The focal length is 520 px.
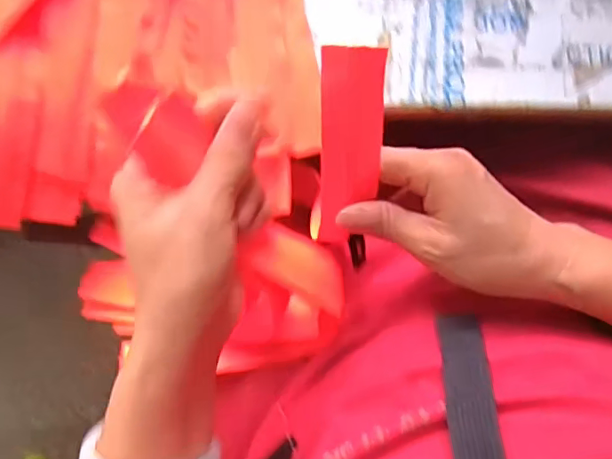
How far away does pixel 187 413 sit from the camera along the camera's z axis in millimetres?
258

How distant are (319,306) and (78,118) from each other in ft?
0.70

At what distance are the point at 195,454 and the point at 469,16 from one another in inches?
13.70

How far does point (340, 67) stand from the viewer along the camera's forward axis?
260 millimetres

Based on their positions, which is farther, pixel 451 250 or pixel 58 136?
pixel 58 136

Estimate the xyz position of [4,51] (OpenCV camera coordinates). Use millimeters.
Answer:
(-194, -115, 348)

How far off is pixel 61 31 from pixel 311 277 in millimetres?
234

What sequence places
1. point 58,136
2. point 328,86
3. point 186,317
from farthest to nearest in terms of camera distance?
point 58,136 > point 328,86 > point 186,317

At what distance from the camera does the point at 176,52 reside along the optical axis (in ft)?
1.19

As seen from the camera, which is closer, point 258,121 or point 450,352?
point 258,121

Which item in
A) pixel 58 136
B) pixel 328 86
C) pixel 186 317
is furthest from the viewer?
pixel 58 136

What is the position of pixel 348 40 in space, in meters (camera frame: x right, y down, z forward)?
(0.032, -0.137, 0.380)

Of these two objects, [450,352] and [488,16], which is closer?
[450,352]

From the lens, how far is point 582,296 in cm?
27.0

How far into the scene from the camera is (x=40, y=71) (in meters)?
0.35

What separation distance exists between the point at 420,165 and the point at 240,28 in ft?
0.58

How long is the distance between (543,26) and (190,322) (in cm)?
33.3

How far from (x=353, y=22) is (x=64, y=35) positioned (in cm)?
19.9

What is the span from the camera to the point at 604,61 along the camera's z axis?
1.240 feet

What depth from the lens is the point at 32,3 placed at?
1.152ft

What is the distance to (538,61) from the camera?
0.38 m

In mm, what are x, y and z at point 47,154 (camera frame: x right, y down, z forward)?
(-179, -51, 370)

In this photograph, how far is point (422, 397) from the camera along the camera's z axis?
26.9cm
